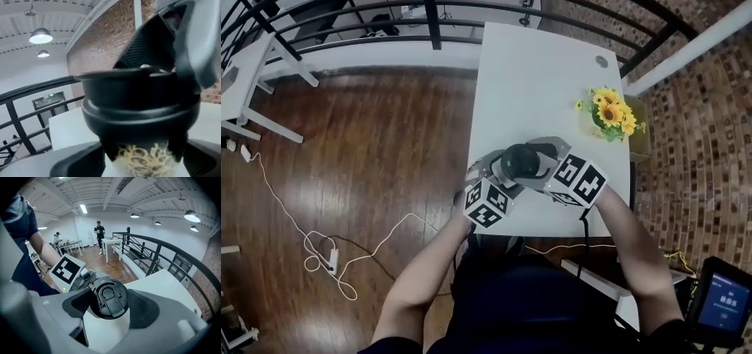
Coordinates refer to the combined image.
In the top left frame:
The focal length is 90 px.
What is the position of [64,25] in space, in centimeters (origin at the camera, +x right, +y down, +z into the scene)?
(-176.6, -223.0, 303.6)

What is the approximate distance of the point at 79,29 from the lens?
267.1 cm

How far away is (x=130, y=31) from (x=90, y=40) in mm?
1452

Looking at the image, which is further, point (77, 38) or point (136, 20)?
point (77, 38)

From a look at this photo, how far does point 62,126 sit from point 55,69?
5.194 m

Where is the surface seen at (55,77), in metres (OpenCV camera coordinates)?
(-2.874, -0.582, 4.763)

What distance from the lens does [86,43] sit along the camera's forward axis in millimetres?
2727

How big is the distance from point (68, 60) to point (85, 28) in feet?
9.082

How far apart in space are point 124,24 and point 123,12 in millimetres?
233

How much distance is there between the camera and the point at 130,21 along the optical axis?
129.0 centimetres

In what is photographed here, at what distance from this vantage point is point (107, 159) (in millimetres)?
201

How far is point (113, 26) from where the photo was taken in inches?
64.71

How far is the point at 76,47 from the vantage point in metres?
3.499

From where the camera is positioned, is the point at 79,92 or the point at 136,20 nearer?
the point at 136,20

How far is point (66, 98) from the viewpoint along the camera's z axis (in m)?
5.241

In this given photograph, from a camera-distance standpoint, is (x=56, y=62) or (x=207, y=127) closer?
(x=207, y=127)

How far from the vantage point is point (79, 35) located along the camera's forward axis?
118.44 inches
